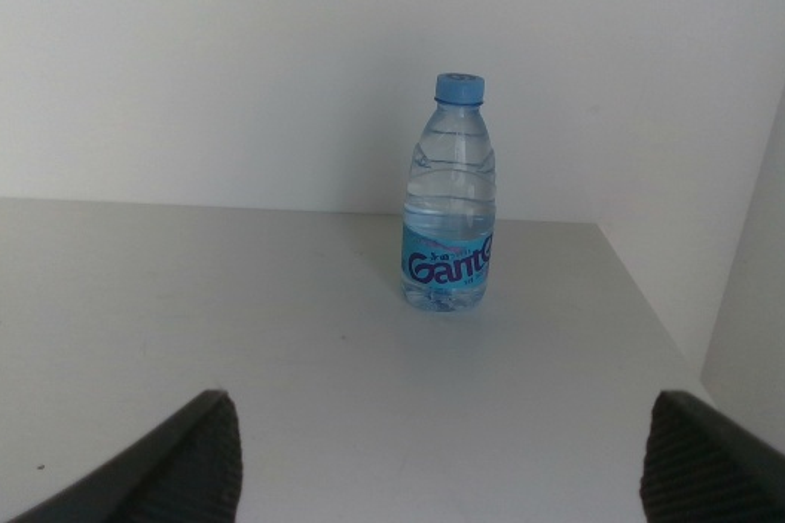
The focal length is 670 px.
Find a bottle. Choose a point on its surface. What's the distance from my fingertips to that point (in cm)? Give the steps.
Where the fingertips would meet: pixel (448, 433), depth ≈ 11.9 cm
Bottle: pixel (449, 193), depth ≈ 47.2 cm
Forward = object depth − fingertip depth = 47.2 − 11.9 = 35.3 cm
Right of the fingertips ≈ 2.0 cm
Down from the fingertips ≈ -7.4 cm
Total distance = √(forward² + right² + down²) = √(35.3² + 2.0² + (-7.4)²) = 36.1 cm
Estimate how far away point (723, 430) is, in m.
0.098
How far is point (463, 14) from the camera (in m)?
0.585
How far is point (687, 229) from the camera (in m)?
0.698
